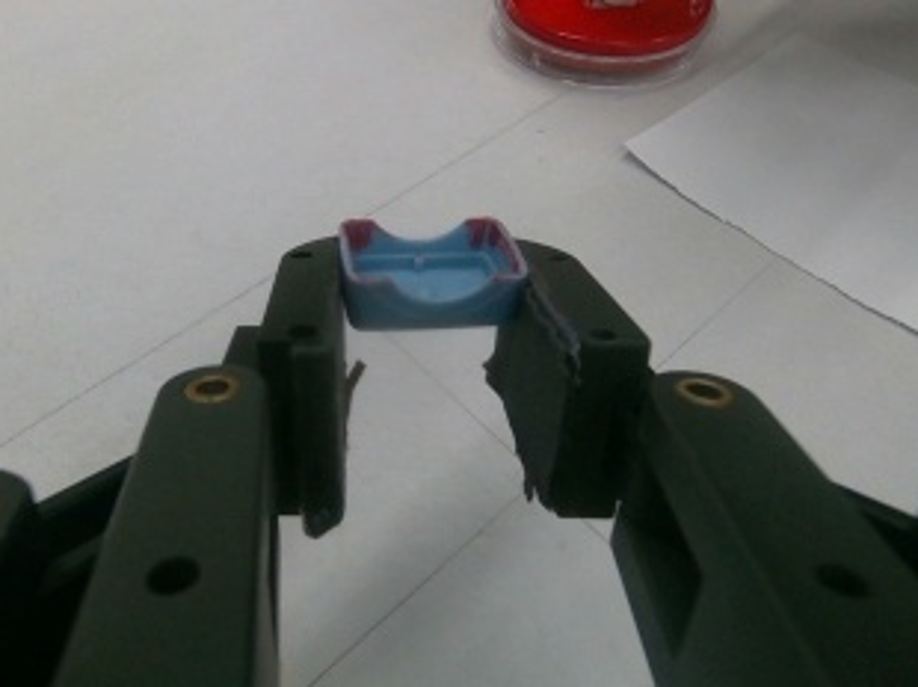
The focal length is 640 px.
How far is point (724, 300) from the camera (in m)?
0.172
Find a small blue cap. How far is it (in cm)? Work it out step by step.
Position in the image: (433, 279)
Opposite edges: (345, 276), (529, 271)
Size in pixels = √((529 - 345)² + (276 - 271)²) = 184 px
True size ≈ 3.0 cm
Distance from the camera = focal length × true size / size in pixels = 640 × 3.0 / 184 = 10.4 cm
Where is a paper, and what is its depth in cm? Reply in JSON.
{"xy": [848, 179], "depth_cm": 19.6}
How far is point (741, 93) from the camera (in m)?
0.222
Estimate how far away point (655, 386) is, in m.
0.080
